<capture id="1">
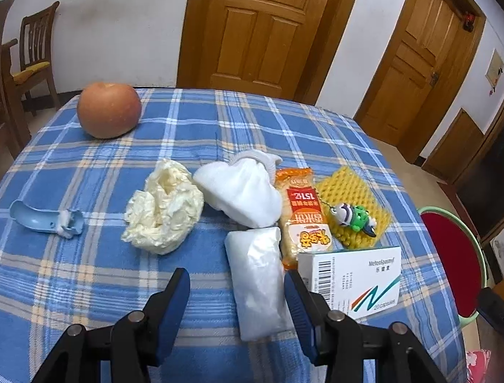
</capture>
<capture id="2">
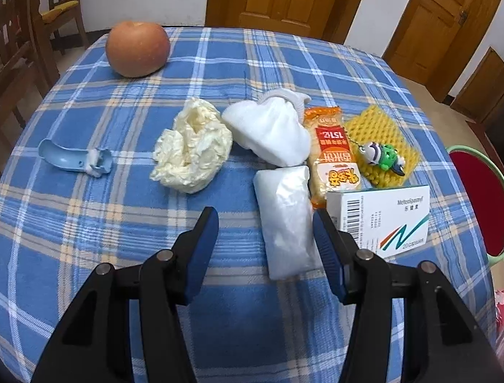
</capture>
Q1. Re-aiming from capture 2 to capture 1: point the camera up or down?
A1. up

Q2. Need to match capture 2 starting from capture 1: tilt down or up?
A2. down

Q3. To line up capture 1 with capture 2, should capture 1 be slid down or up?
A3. up

